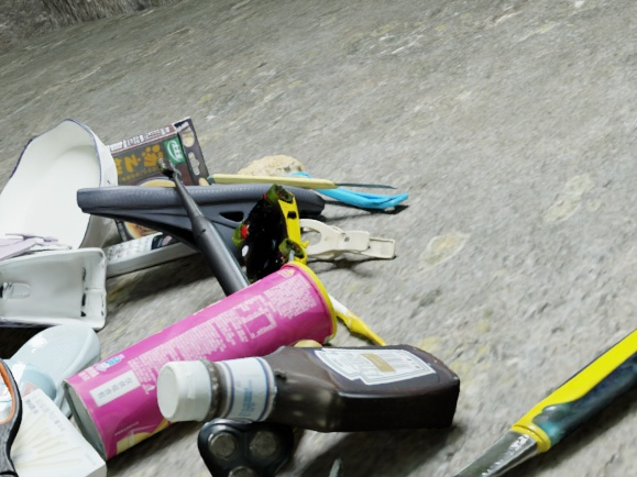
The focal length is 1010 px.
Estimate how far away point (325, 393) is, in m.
0.62
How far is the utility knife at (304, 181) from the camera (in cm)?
106.3
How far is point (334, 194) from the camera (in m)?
1.11
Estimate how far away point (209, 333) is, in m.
0.75
